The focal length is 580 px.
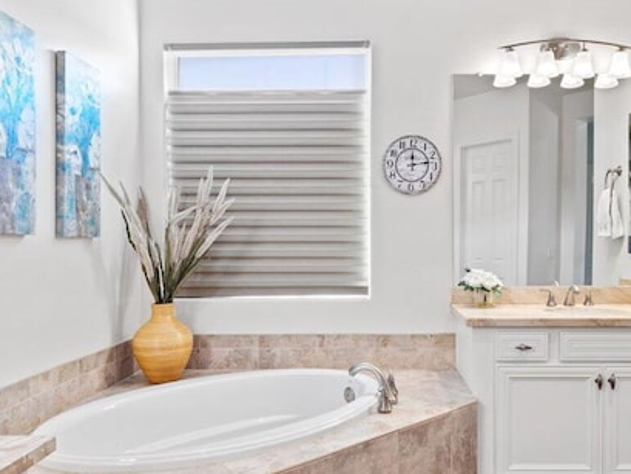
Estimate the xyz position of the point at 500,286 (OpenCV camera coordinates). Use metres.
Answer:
(0.98, 0.26, 2.97)

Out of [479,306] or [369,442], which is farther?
[479,306]

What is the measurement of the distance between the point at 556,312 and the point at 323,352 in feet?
4.14

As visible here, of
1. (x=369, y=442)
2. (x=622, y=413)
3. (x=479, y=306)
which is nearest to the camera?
(x=369, y=442)

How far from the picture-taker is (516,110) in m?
3.07

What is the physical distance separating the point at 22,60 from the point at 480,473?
8.34 ft

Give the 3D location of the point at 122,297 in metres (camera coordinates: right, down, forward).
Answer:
(-0.98, 0.30, 3.08)

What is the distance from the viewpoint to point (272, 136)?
128 inches

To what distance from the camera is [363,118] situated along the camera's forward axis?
3221 mm

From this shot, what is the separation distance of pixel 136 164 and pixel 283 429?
70.6 inches

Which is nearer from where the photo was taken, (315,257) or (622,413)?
(622,413)

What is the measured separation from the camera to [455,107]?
10.2ft

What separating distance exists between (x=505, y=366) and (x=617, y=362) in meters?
0.52

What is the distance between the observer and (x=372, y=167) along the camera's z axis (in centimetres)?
319

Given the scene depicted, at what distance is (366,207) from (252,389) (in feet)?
3.74

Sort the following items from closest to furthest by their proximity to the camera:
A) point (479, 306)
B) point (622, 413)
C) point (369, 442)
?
point (369, 442) → point (622, 413) → point (479, 306)

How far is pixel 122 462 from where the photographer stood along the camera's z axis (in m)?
1.89

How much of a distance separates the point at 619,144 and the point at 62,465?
295cm

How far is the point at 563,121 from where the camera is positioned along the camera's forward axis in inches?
119

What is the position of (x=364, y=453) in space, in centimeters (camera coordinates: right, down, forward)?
(18, 79, 212)

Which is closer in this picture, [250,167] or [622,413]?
[622,413]

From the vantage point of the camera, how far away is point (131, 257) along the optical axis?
10.4ft

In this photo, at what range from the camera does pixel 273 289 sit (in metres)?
3.29
